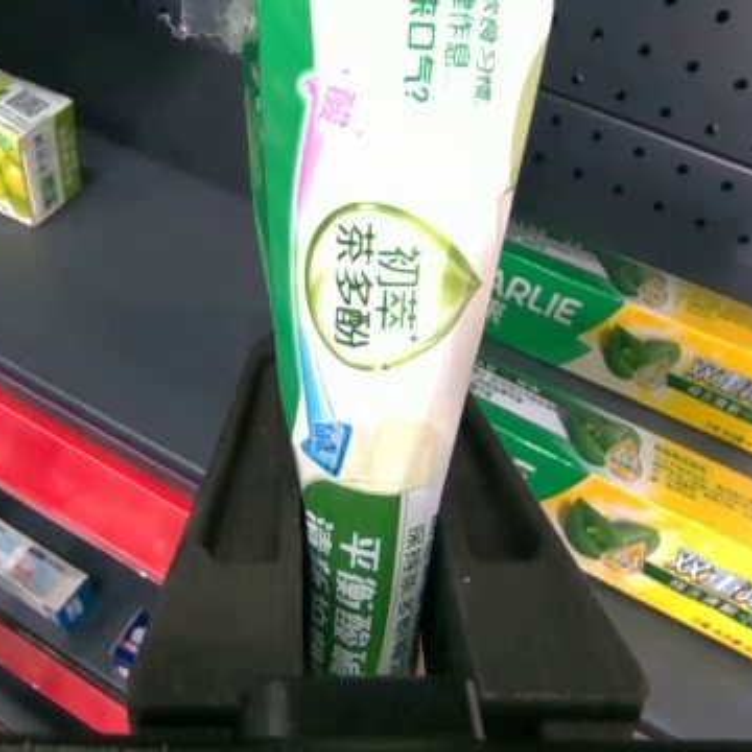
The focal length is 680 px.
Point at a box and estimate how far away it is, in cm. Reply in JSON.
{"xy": [732, 556], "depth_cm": 21.7}
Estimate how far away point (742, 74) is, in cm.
33.8
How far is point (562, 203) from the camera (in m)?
0.403
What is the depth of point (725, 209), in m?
0.383
